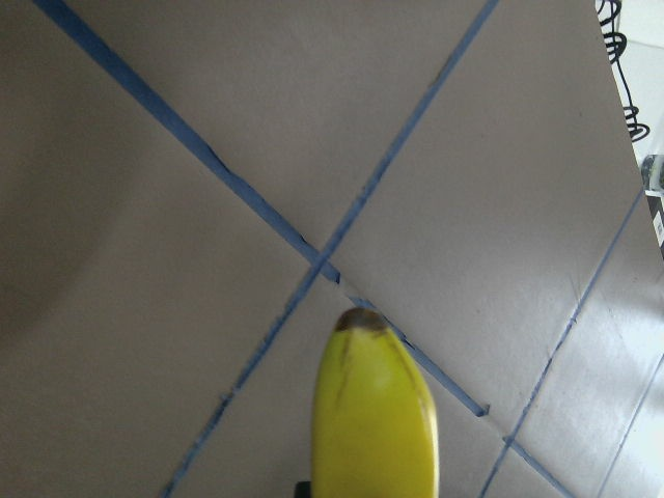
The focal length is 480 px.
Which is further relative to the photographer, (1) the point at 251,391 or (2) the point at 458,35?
(2) the point at 458,35

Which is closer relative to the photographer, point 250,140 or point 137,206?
point 137,206

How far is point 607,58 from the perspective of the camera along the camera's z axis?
0.53 m

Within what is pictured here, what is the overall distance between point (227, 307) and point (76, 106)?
0.462 feet

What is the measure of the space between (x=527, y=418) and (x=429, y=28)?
47.4 centimetres

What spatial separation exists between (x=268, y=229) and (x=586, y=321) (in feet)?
1.71

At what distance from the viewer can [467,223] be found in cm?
44.1

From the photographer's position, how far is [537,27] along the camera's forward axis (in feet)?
1.45

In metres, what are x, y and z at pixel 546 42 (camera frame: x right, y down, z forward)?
(0.202, -0.199, 0.456)

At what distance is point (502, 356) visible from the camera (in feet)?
1.74

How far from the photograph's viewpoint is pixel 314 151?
0.32 metres

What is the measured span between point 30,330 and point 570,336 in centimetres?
60.3

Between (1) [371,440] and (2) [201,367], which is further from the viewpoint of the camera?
(2) [201,367]

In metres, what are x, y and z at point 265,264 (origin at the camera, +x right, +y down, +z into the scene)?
(-0.044, 0.008, 0.316)

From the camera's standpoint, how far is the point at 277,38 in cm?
28.8

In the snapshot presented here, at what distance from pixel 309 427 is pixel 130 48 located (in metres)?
0.28

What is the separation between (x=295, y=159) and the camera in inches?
12.34

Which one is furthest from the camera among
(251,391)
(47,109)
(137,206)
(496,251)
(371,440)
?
(496,251)

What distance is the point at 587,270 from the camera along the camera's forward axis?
617 millimetres

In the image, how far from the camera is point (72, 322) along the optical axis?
25.1cm

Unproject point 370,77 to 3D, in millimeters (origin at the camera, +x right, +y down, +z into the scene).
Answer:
(27, -122, 338)

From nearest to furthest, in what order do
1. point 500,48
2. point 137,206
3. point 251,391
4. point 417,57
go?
point 137,206
point 251,391
point 417,57
point 500,48

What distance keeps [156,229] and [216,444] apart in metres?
0.15
